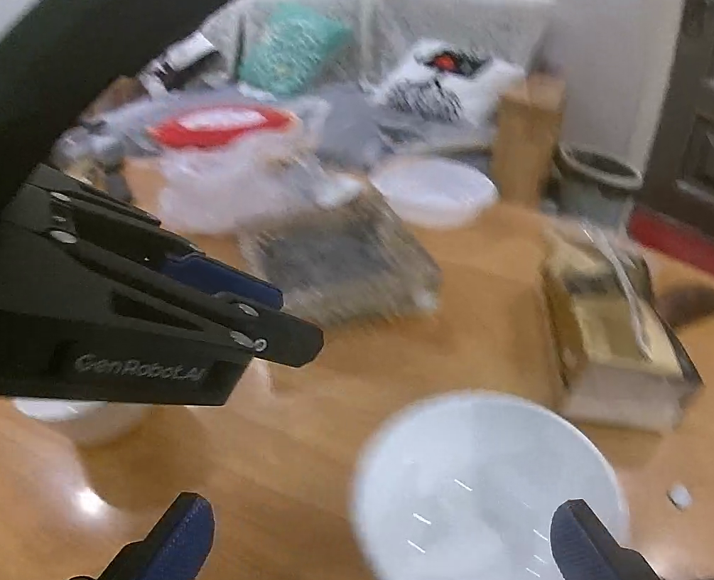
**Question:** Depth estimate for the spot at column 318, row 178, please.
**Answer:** about 0.518 m

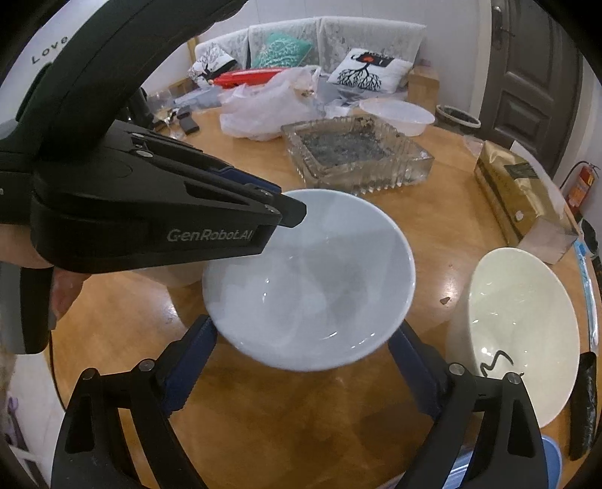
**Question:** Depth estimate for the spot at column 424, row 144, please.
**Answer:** about 0.319 m

